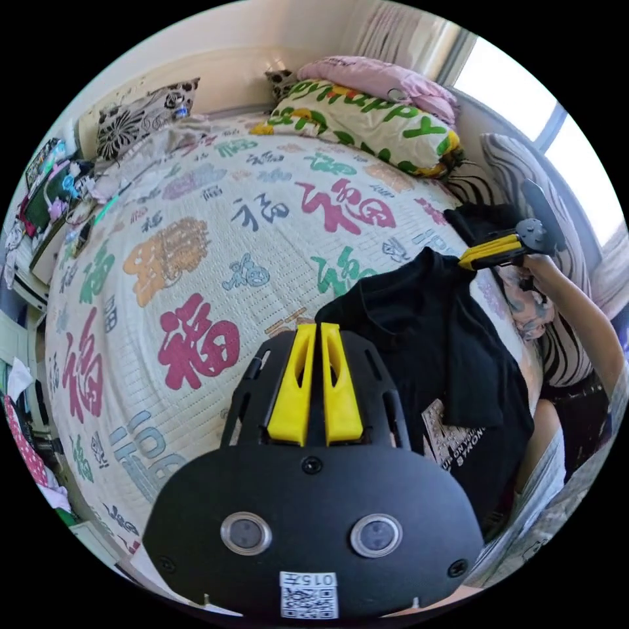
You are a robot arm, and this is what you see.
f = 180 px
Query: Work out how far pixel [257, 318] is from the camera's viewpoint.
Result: The distance between the camera and pixel [257, 318] comes out to 28.2 cm.
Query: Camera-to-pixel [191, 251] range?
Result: Looking through the camera, pixel [191, 251] is about 30.6 cm away.
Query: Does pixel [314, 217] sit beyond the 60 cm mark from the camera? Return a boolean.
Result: false
